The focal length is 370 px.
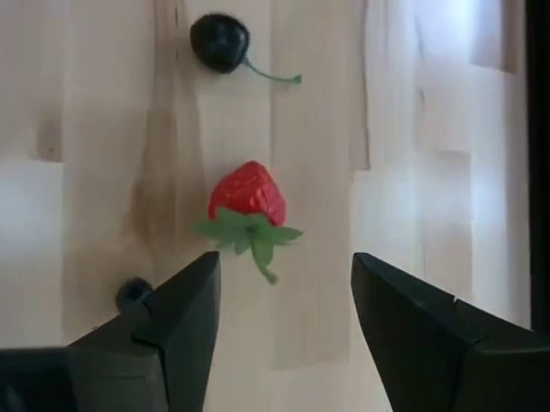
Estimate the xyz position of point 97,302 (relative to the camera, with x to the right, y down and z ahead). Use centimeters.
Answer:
(-7.1, 3.9, 14.7)

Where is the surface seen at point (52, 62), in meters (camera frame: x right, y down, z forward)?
(-0.087, -0.056, 0.141)

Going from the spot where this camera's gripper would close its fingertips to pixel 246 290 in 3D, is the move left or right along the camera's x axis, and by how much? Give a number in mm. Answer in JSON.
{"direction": "left", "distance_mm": 19}

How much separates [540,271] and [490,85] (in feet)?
0.428

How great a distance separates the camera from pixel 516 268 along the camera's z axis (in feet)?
0.836

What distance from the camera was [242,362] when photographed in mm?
171

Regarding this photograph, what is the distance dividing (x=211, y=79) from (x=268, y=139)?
3.8cm

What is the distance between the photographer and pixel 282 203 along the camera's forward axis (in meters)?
0.152

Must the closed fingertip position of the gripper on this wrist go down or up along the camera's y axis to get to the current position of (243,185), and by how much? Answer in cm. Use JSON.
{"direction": "up", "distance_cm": 2.6}

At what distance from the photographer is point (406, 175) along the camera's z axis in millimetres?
219

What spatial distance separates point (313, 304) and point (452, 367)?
12.5 cm

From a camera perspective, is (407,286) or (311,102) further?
(311,102)

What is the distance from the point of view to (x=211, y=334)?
9.0 cm

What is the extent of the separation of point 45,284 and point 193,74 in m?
0.105

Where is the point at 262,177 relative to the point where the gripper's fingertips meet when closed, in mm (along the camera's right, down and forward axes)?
(-11, -29, 37)

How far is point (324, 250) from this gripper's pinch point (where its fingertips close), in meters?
0.083

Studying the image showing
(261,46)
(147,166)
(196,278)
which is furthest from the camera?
(261,46)

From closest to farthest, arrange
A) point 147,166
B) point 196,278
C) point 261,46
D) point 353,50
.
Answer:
point 196,278
point 147,166
point 261,46
point 353,50

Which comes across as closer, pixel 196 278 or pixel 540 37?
pixel 196 278

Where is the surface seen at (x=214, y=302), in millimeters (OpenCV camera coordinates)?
(-15, 24, 92)

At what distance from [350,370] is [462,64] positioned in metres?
0.196

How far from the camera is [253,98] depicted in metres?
0.175

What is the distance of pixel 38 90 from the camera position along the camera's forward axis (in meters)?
0.139

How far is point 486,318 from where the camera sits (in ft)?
0.233

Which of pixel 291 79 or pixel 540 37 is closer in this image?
pixel 291 79

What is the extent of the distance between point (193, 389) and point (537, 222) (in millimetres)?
268

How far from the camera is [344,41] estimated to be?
0.655ft
